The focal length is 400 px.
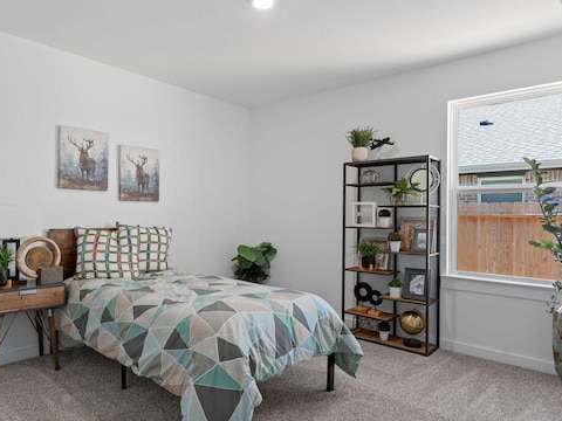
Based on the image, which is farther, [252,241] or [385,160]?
[252,241]

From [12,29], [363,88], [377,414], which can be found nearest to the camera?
[377,414]

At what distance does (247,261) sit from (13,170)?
2619mm

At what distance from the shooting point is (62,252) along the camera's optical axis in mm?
3340

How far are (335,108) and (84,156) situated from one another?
8.79 ft

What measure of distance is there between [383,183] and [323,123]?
1.17 metres

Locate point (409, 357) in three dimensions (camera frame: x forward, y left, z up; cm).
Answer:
(353, -109, -126)

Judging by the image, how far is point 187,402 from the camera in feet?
6.33

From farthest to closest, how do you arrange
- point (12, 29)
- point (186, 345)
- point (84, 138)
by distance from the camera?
1. point (84, 138)
2. point (12, 29)
3. point (186, 345)

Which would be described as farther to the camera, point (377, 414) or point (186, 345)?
point (377, 414)

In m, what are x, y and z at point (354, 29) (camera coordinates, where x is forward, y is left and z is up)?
(3.11, -0.55, 1.38)

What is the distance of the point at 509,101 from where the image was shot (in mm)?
3616

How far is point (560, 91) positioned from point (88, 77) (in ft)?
13.2

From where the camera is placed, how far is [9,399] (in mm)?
2479

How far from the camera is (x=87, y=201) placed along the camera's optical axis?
3588 millimetres

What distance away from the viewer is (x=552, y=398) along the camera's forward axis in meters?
2.84

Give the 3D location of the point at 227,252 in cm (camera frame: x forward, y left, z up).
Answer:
(500, 67, -52)

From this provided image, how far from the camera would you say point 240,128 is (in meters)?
5.24

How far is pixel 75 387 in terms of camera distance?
2.69 meters

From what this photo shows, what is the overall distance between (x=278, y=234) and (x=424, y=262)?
72.0 inches

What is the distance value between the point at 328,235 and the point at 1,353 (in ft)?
10.8

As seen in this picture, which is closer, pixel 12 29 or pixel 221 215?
pixel 12 29

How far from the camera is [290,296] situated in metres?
2.69
